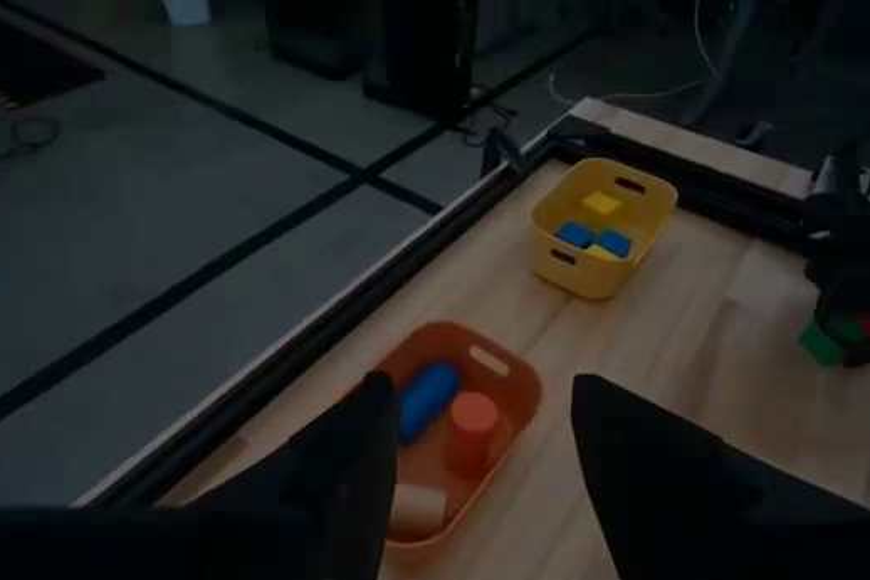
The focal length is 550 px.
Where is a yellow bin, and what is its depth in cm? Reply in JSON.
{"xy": [600, 226], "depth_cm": 55.8}
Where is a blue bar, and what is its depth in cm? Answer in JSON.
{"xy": [427, 400], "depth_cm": 38.6}
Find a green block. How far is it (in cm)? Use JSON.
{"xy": [822, 343], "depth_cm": 46.4}
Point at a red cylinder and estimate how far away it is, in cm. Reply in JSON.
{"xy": [474, 432], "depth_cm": 33.6}
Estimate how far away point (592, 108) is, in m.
0.78
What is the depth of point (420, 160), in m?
2.30
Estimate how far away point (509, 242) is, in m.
0.56
